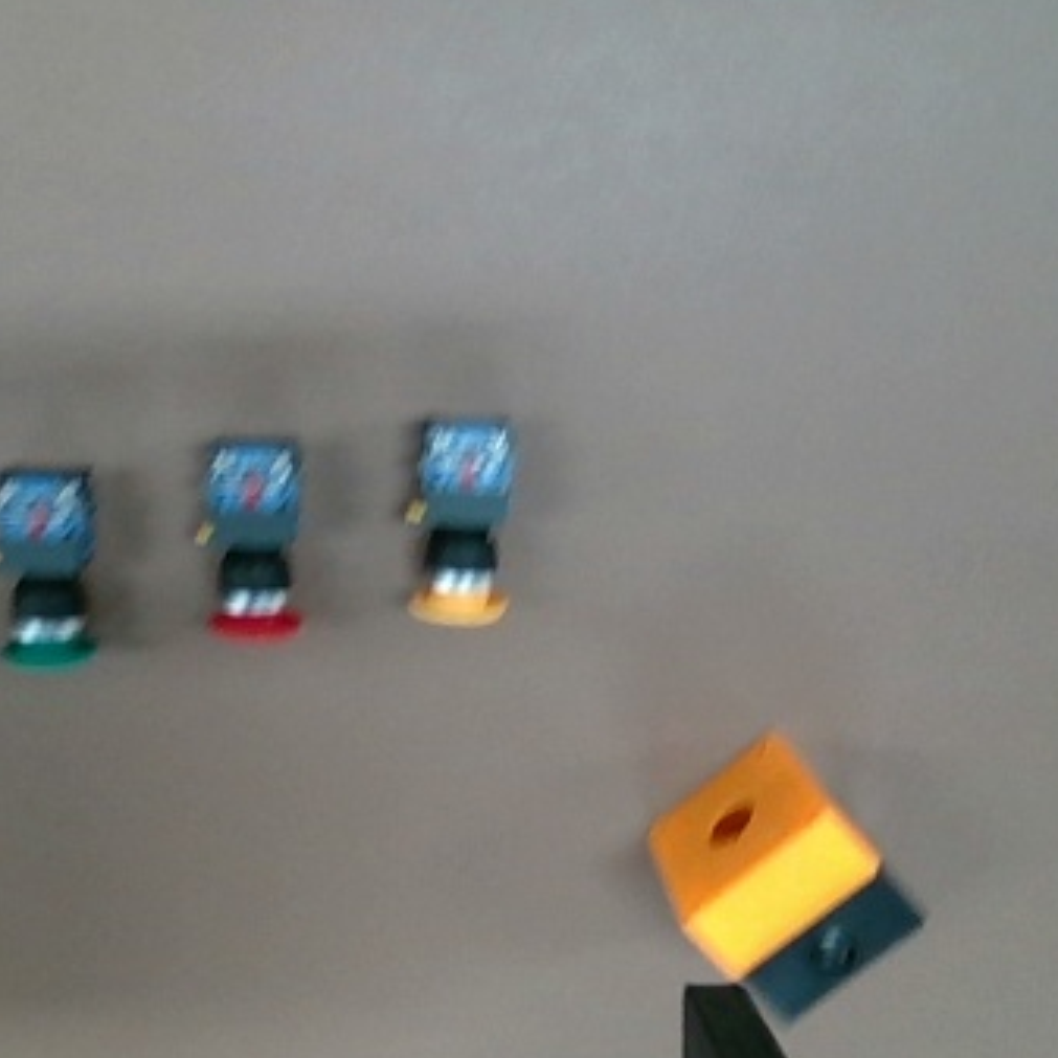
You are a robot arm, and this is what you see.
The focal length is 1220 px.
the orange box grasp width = 3 inches
